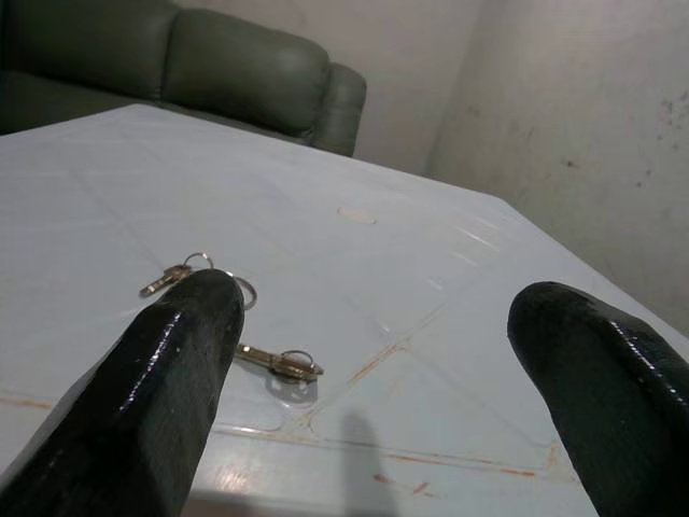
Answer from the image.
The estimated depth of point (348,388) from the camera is 9.4 inches.
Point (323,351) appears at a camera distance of 10.4 inches.
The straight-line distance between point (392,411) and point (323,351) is 2.2 inches.
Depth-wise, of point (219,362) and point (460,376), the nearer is point (219,362).
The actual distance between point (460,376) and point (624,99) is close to 32.9 inches.
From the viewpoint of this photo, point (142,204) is 15.4 inches away.
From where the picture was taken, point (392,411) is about 9.1 inches away.
